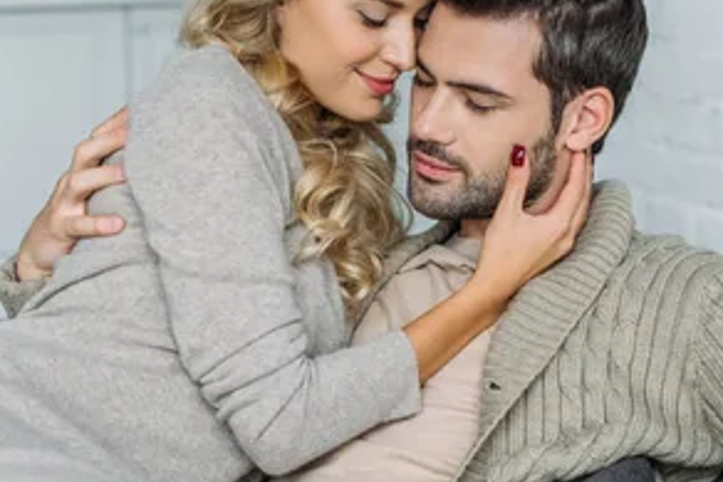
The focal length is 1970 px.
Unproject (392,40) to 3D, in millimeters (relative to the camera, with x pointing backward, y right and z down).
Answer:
(-2147, 33, -217)

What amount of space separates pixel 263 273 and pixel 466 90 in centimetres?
34

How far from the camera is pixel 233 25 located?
7.11ft

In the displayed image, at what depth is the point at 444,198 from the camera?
83.0 inches

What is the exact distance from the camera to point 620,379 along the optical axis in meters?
2.01

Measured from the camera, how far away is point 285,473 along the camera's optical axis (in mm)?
2018

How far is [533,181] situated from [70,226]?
19.6 inches

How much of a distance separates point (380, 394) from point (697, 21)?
1311 mm

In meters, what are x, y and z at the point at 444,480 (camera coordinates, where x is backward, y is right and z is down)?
(-2.03, 0.09, 0.25)

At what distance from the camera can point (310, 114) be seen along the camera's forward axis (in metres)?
2.21

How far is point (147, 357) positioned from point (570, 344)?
43cm

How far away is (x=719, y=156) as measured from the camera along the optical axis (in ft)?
9.87

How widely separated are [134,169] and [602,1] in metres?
0.53

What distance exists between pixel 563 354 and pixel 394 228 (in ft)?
1.04

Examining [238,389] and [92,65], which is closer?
[238,389]

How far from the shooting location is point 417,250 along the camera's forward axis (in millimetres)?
2237

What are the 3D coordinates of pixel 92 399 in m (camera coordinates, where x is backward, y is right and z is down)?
(-1.92, -0.26, 0.16)

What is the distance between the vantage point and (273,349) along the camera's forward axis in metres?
1.87

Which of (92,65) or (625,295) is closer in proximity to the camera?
(625,295)

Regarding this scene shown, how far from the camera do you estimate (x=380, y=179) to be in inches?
87.3

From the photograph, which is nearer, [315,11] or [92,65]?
[315,11]
